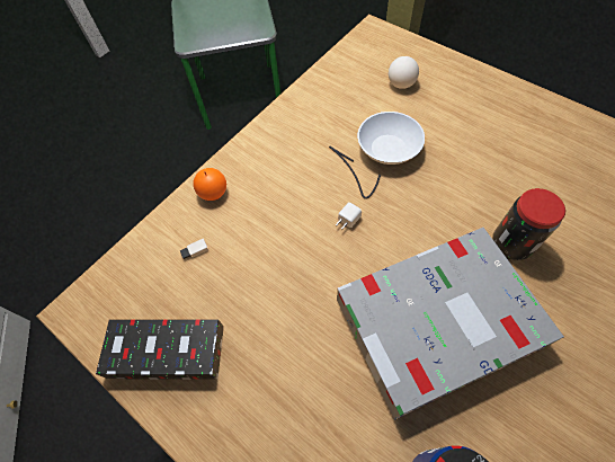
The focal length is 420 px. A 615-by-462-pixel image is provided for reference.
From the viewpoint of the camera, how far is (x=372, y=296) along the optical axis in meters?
0.656

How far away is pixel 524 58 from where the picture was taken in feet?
7.609

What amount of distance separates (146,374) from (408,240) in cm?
48.8

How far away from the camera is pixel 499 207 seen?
0.791 m

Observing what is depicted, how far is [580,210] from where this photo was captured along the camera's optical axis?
2.560ft

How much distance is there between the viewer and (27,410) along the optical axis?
154.0 cm

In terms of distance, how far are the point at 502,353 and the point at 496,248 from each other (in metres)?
0.170

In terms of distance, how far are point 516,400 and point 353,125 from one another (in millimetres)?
595

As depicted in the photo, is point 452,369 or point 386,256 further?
point 386,256

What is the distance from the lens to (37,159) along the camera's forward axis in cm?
213.0

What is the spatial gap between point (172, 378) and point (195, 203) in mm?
332

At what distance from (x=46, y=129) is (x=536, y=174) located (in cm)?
234.5

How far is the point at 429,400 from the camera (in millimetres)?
579

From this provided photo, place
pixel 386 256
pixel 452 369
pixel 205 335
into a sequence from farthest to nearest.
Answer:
pixel 386 256 > pixel 205 335 > pixel 452 369

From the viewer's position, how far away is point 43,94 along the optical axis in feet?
7.754

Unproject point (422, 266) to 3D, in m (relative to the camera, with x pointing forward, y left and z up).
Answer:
(0.677, -0.186, -0.057)

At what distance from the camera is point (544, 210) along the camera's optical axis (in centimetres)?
64.3

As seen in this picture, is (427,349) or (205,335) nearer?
(427,349)

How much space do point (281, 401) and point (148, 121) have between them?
1960mm

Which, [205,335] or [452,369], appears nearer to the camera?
[452,369]

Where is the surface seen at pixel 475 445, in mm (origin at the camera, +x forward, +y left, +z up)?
(602, -241, -307)

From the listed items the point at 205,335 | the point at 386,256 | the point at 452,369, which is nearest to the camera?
the point at 452,369

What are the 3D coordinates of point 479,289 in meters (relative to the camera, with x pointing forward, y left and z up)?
(0.654, -0.267, -0.090)
